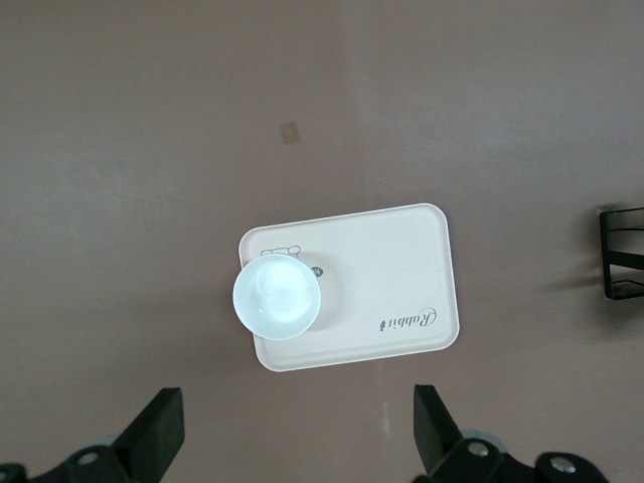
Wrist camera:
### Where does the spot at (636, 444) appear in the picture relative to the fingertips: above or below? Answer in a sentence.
The spot at (636, 444) appears below the fingertips in the picture.

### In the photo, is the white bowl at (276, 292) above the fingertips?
Yes.

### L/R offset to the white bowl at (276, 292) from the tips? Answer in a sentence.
The lateral move that lines the hand up with the white bowl at (276, 292) is 6.1 centimeters left.

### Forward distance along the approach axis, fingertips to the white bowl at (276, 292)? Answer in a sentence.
To be level with the white bowl at (276, 292), the gripper must still advance 40.0 centimeters.

